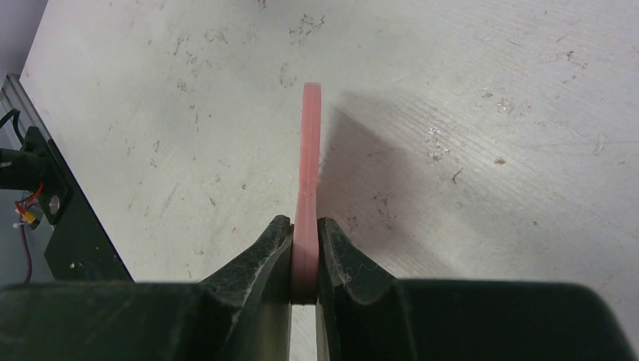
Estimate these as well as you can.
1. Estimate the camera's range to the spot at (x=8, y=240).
roughly 61.7 cm
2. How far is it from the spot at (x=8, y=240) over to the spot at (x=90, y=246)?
roughly 29.1 cm
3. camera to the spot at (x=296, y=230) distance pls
roughly 12.5 cm
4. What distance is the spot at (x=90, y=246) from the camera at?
roughly 47.2 cm
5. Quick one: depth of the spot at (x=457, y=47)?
roughly 24.9 cm
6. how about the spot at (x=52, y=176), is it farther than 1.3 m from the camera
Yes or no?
no
